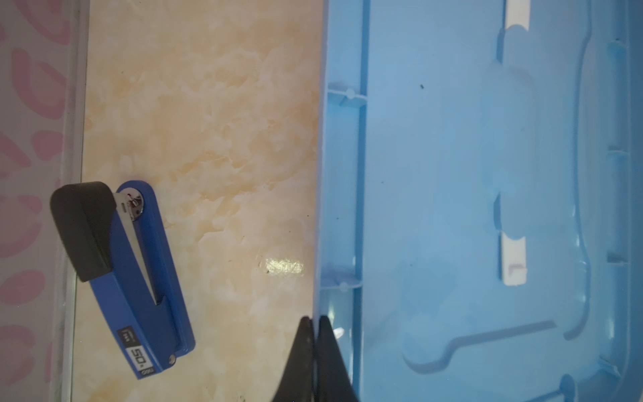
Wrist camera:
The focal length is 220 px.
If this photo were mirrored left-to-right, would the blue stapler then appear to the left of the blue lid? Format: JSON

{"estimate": "no"}

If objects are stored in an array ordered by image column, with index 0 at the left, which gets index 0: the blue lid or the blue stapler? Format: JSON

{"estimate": "the blue stapler"}

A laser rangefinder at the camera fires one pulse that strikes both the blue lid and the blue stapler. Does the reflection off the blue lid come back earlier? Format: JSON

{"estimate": "yes"}

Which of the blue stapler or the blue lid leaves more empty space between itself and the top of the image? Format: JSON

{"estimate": "the blue stapler"}

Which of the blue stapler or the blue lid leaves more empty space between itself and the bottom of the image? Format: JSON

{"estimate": "the blue lid"}

